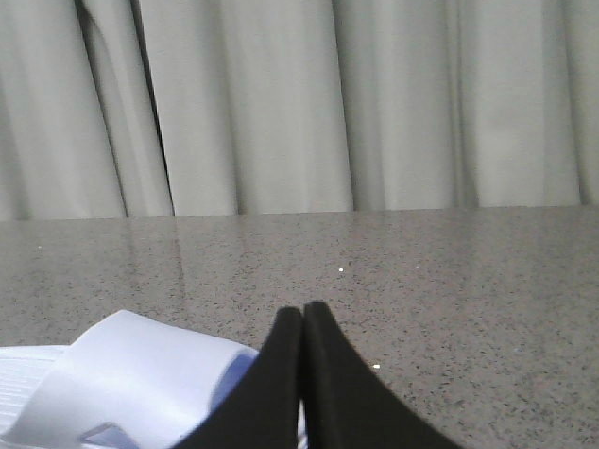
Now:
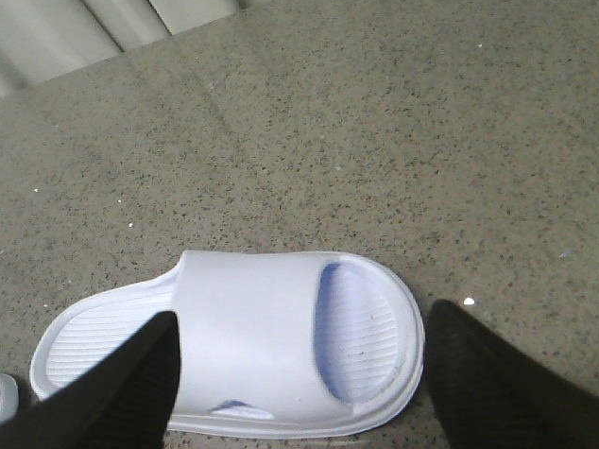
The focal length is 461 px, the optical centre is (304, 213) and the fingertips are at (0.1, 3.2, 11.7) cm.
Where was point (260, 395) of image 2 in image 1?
[141, 424]
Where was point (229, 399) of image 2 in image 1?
[107, 421]
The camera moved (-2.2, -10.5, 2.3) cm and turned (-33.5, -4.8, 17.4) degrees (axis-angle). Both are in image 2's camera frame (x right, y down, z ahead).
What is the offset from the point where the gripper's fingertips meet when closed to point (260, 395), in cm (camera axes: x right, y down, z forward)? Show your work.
Same point in image 1: (141, 424)
Lens distortion: small
With the camera's turn undone = (141, 424) rotated by (33.5, 4.8, -17.4) degrees = (221, 172)
Parallax in y = 172 − 395 = -223 px
Pixels from centre = 172 − 213 = -41 px
Depth = (focal length × move down − pixels from centre × move ahead) / parallax = (461 × (-10.5) − (-41) × 2.3) / (-223) = (-4840.5 − (-94.3)) / (-223) = -4746.2 / (-223) = 21.3 cm
Right of the camera = (x − centre x) × depth / focal length = (260 − 304) × 21.3 / 461 = -2.0 cm
Down from the camera = (y − centre y) × depth / focal length = (395 − 213) × 21.3 / 461 = 8.4 cm
From the fingertips = (right, down, depth) − fingertips = (-2.0, 8.4, 21.3) − (0.1, 3.2, 11.7) = (-2.1, 5.2, 9.6) cm
Between the fingers? no
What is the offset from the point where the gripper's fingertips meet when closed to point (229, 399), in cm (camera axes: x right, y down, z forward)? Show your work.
Same point in image 1: (107, 421)
Lens distortion: small
With the camera's turn undone = (107, 421) rotated by (33.5, 4.8, -17.4) degrees = (192, 178)
Parallax in y = 178 − 399 = -221 px
Pixels from centre = 178 − 213 = -35 px
Depth = (focal length × move down − pixels from centre × move ahead) / parallax = (461 × (-10.5) − (-35) × 2.3) / (-221) = (-4840.5 − (-80.5)) / (-221) = -4760 / (-221) = 21.5 cm
Right of the camera = (x − centre x) × depth / focal length = (229 − 304) × 21.5 / 461 = -3.5 cm
Down from the camera = (y − centre y) × depth / focal length = (399 − 213) × 21.5 / 461 = 8.7 cm
From the fingertips = (right, down, depth) − fingertips = (-3.5, 8.7, 21.5) − (0.1, 3.2, 11.7) = (-3.6, 5.5, 9.8) cm
Between the fingers? no
